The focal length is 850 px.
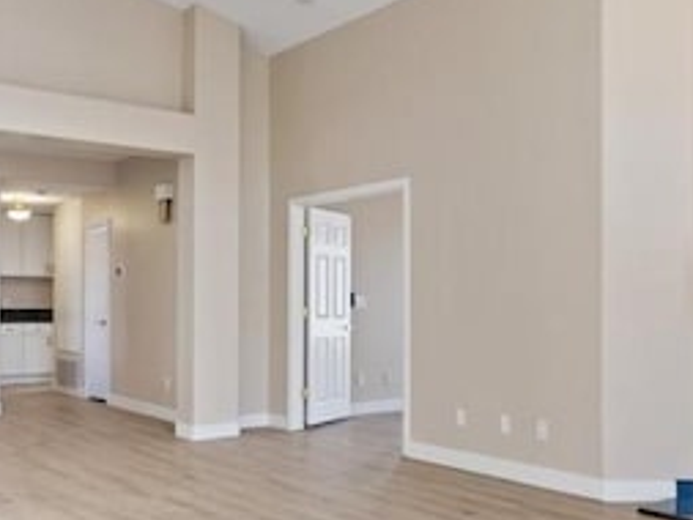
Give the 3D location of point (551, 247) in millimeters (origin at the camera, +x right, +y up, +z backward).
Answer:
(1307, 65, -5336)

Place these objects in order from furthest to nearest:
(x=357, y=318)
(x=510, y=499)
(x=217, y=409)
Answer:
1. (x=357, y=318)
2. (x=217, y=409)
3. (x=510, y=499)

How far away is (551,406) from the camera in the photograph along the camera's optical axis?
5251 millimetres

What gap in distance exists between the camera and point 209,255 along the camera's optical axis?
24.7 ft

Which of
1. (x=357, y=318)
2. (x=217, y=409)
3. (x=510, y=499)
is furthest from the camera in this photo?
(x=357, y=318)

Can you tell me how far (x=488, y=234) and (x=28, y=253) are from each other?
26.5 ft

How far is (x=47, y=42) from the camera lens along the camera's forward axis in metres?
7.12

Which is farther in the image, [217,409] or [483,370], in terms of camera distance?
[217,409]

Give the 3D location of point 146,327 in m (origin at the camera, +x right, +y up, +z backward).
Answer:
(-2.05, -0.72, -8.87)

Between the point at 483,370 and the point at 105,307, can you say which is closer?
the point at 483,370

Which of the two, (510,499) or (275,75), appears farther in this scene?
(275,75)

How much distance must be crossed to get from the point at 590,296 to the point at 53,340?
8.67 m

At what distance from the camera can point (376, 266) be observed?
9385 millimetres

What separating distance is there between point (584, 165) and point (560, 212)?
1.06 feet

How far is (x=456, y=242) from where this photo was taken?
6050mm

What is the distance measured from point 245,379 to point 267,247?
4.11 ft

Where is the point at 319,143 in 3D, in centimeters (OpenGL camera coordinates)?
(-22, 98, -755)

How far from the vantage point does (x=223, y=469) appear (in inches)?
232

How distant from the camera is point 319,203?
7.71 meters

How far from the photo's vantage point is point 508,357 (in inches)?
220

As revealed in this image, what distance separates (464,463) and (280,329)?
265cm

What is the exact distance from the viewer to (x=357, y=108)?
712 cm

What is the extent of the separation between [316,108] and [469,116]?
195 centimetres
